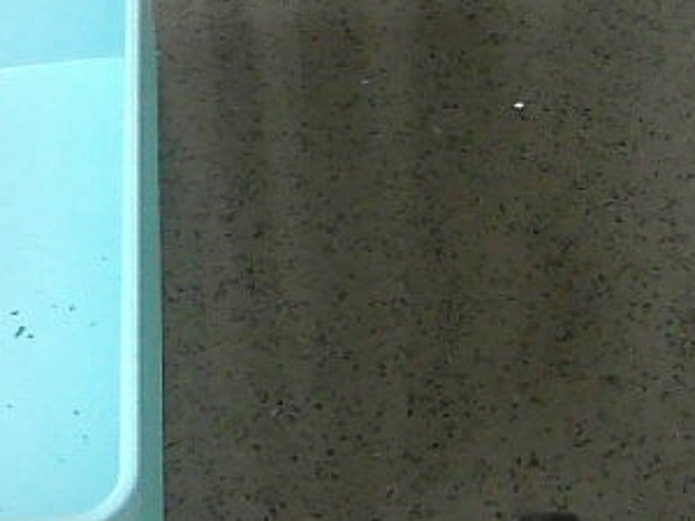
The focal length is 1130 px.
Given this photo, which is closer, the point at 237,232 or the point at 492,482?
the point at 492,482

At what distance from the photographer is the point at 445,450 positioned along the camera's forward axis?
361 mm

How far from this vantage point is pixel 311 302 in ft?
1.34

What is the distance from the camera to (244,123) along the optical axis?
481 mm

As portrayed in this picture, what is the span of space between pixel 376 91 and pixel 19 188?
156mm

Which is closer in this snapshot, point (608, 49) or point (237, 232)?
point (237, 232)

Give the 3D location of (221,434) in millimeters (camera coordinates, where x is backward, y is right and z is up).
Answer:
(-370, -41, -57)

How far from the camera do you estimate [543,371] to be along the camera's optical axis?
1.251 ft

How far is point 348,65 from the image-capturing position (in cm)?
50.4

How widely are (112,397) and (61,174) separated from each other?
124 millimetres

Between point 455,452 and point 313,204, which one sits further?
point 313,204

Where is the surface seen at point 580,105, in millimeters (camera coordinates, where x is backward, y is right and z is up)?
(-475, 93, 62)

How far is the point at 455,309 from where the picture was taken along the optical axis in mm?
403

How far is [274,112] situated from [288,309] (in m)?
0.11

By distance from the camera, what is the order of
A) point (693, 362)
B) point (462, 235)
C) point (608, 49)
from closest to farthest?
1. point (693, 362)
2. point (462, 235)
3. point (608, 49)

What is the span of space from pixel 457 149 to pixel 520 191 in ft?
0.11

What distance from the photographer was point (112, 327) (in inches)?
15.88

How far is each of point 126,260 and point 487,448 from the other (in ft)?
0.48

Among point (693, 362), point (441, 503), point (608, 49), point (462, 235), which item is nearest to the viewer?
point (441, 503)

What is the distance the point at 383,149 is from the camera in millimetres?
465

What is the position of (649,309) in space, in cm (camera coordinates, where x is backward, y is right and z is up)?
(-39.8, 10.2, -1.7)

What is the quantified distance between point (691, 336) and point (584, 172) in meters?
0.09

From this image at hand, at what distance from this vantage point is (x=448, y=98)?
1.589 feet
